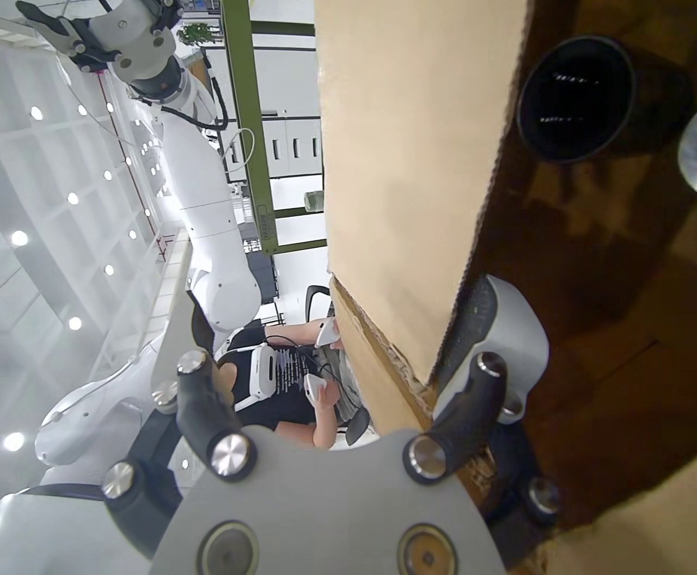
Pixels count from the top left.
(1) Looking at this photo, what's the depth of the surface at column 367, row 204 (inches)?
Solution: 5in
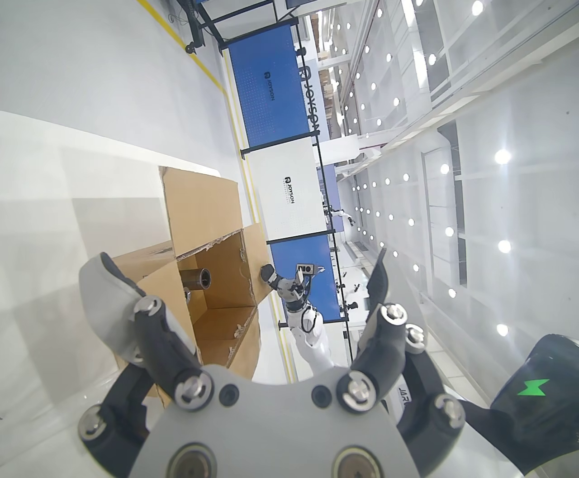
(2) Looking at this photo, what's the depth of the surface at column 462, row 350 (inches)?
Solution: 184in
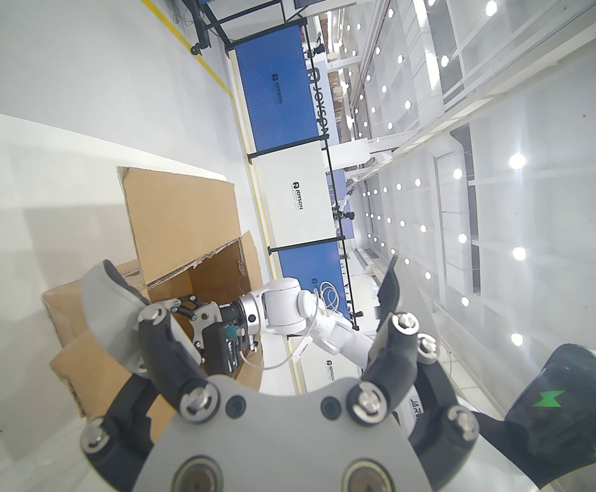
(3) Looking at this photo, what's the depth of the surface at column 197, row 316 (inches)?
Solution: 14in
